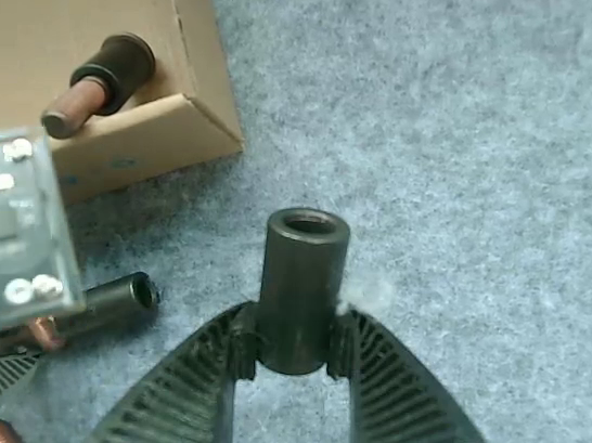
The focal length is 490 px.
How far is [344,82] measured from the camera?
189 millimetres

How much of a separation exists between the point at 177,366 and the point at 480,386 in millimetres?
113

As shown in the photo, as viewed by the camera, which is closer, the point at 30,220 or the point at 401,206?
the point at 30,220

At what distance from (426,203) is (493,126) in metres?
0.04

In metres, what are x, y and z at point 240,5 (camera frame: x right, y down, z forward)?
(-0.023, -0.089, 0.204)

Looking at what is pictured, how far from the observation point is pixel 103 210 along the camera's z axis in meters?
0.21

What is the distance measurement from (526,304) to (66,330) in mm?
165

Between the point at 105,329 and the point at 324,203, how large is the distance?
10.1 centimetres

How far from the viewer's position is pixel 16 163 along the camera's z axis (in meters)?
0.14

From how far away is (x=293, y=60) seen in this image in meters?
0.20

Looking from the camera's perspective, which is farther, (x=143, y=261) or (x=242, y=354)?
(x=143, y=261)

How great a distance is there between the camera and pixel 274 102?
0.20 m

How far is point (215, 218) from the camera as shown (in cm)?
19.5

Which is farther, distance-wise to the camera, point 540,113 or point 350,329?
point 540,113

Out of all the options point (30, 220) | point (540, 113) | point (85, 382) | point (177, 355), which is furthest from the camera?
point (85, 382)

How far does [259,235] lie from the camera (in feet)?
0.62

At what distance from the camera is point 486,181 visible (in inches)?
6.80

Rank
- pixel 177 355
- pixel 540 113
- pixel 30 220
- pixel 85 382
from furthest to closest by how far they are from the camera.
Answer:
pixel 85 382 > pixel 540 113 > pixel 30 220 > pixel 177 355

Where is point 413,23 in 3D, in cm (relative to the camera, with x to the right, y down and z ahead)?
(4.5, -7.6, 18.6)

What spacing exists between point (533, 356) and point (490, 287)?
0.03 m

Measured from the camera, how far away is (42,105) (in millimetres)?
218

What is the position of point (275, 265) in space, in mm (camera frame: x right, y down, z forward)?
(-4, 10, 106)

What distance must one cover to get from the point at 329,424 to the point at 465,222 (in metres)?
0.09
